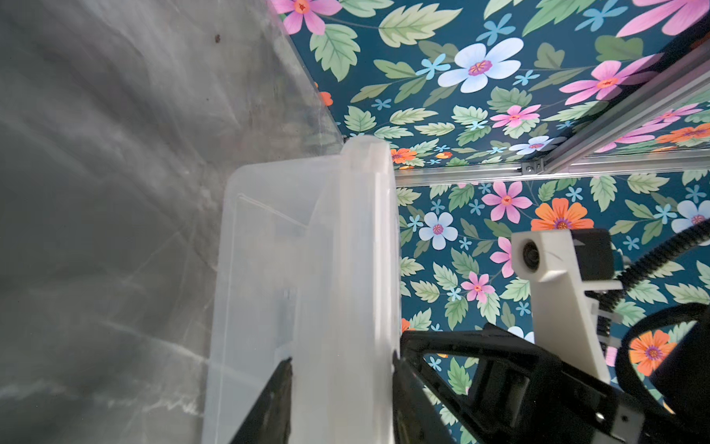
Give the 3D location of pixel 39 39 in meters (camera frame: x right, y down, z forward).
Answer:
(-0.076, -0.041, 0.061)

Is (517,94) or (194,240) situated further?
(517,94)

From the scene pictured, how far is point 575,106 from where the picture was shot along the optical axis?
15.30 inches

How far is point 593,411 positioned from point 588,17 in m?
0.302

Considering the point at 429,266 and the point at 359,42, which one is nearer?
the point at 359,42

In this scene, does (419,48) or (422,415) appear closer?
(422,415)

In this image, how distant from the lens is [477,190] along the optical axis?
0.644 metres

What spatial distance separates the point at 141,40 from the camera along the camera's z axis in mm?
86

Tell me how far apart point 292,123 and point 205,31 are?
0.303 ft

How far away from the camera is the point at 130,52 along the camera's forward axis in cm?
8.2

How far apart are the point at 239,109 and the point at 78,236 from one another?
0.305 ft

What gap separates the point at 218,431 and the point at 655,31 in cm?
45.6

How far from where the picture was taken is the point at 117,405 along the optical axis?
0.251 ft

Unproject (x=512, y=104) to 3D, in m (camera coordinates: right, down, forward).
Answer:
(0.223, -0.156, 0.383)

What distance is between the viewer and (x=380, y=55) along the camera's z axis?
27.7 centimetres

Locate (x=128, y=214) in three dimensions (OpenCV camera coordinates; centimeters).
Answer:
(-7.1, -0.2, 8.1)

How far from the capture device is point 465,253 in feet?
2.091

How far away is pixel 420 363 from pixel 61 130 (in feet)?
0.587

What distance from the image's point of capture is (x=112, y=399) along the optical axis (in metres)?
0.075

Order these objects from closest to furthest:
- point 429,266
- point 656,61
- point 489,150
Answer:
1. point 656,61
2. point 489,150
3. point 429,266

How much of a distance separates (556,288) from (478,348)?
2.22 inches

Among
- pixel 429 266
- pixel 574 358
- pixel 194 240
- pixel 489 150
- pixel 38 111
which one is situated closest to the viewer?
pixel 38 111

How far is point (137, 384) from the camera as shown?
82mm
